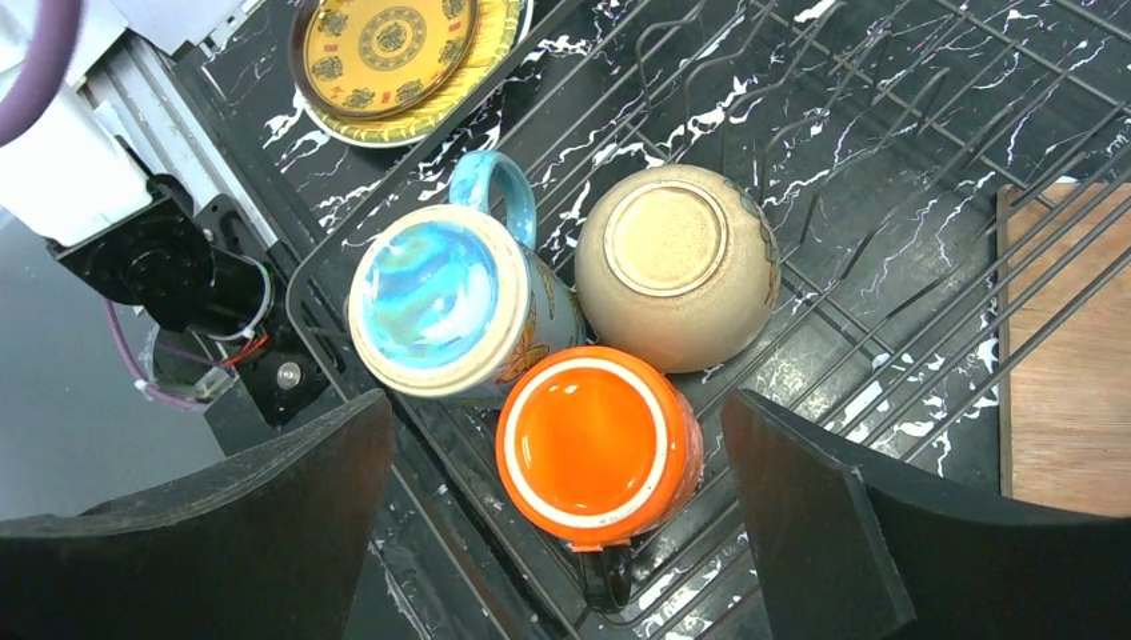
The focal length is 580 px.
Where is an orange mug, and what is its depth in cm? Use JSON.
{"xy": [599, 436], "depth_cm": 23.9}
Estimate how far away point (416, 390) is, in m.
0.238
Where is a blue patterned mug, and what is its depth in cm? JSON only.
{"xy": [464, 310], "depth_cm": 23.6}
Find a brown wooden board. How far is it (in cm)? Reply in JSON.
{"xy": [1066, 390], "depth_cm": 28.0}
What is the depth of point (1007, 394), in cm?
28.8
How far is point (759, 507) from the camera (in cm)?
12.3
